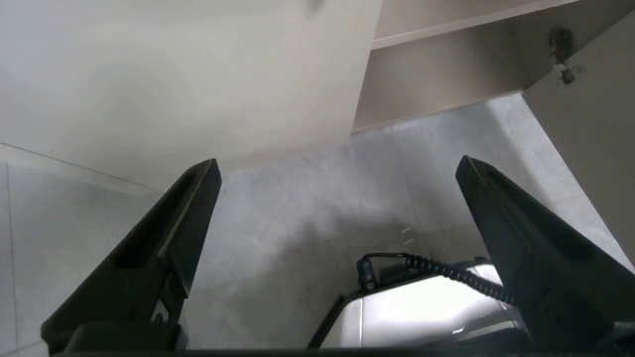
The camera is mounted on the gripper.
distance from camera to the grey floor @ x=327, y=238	28 in
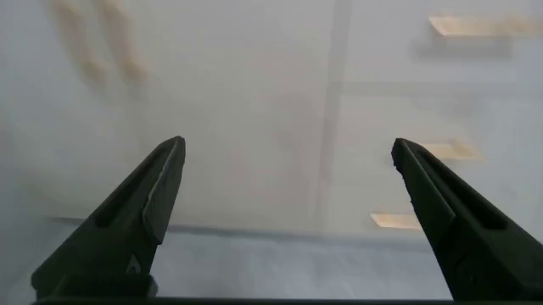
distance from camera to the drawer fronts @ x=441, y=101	21 in
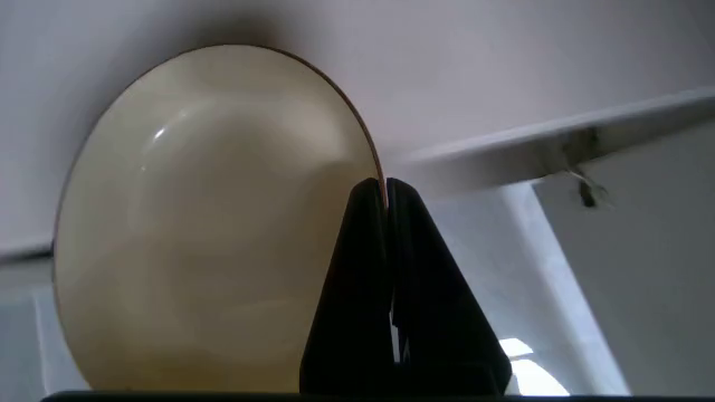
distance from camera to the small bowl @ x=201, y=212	7 in
